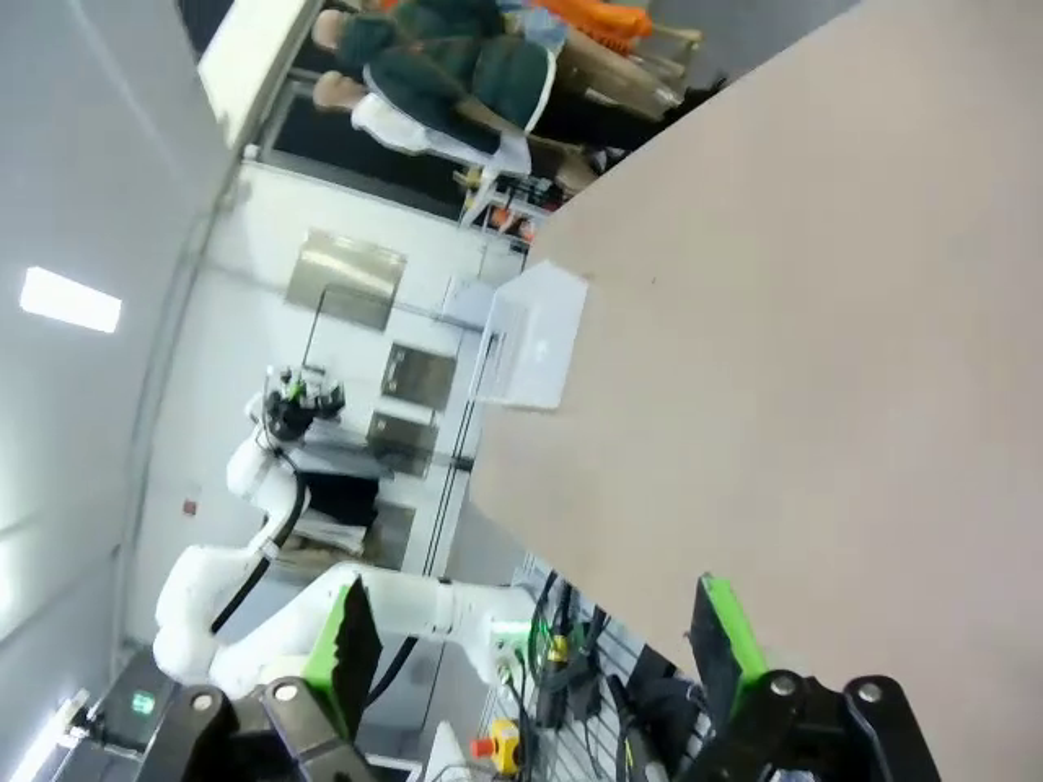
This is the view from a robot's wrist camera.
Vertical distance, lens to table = 30.9 cm
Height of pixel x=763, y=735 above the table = 22.7 cm
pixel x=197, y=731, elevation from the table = 32.2 cm
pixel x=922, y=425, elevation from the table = 0.0 cm
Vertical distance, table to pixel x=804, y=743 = 21.3 cm
